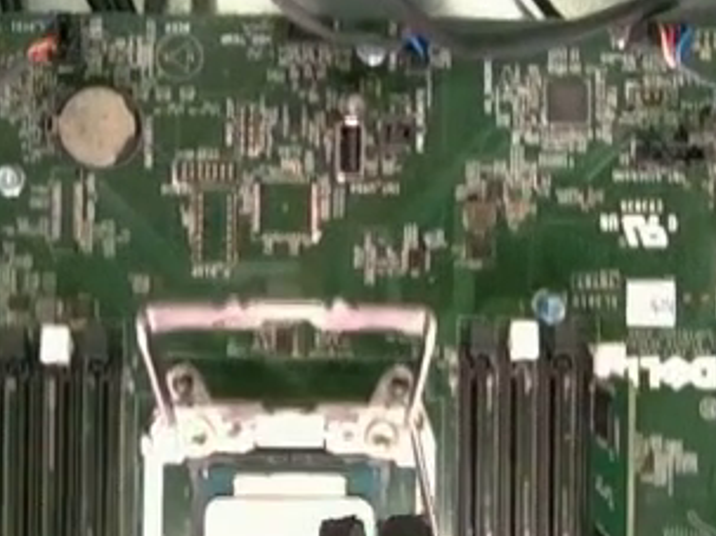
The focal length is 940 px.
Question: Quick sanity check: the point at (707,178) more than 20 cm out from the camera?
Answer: Yes.

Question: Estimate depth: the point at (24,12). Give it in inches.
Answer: 9 in.

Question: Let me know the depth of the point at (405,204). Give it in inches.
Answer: 10 in.

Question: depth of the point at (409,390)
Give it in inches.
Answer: 10 in.

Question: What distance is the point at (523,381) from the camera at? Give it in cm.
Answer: 25 cm.

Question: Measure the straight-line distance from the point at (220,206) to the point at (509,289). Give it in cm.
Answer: 8 cm.

